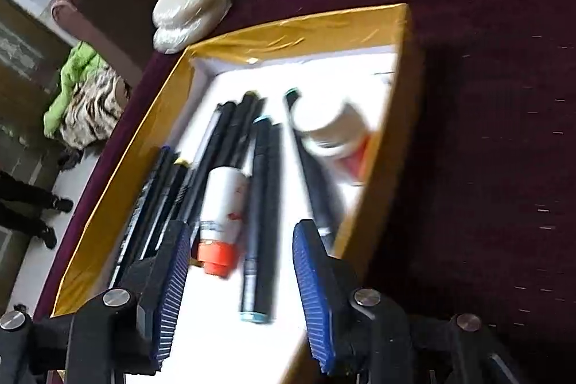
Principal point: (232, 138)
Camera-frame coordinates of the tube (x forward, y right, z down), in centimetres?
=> [21.3, -0.6, 4.0]
